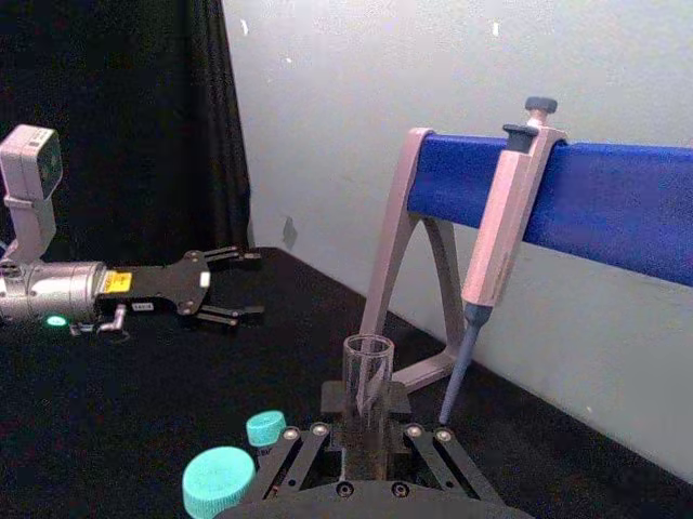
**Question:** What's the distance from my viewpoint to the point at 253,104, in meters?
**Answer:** 0.896 m

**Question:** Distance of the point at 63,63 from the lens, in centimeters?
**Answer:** 80.9 cm

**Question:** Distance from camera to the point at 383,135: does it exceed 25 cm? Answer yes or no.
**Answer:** Yes

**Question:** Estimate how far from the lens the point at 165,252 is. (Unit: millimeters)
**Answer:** 1003 mm

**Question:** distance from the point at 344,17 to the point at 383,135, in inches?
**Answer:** 7.0 in

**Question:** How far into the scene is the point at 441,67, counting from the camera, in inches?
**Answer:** 18.6 in

